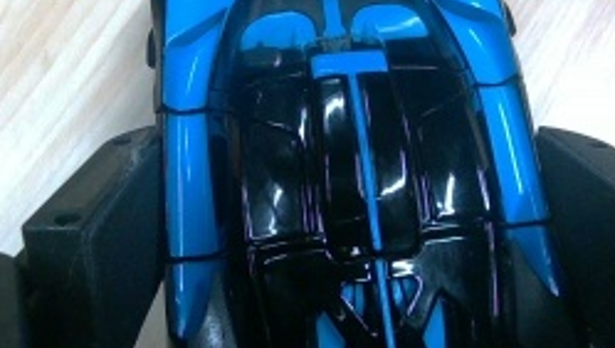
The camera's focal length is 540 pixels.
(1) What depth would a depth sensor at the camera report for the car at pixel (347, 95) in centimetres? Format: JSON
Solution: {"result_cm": 8.0}
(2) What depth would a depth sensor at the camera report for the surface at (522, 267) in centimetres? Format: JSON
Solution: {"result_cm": 8.0}
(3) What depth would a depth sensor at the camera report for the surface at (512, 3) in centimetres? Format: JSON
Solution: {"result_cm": 14.1}
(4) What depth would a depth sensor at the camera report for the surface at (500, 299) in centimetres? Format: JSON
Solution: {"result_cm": 7.7}
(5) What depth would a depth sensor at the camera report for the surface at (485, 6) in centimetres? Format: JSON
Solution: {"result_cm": 9.0}
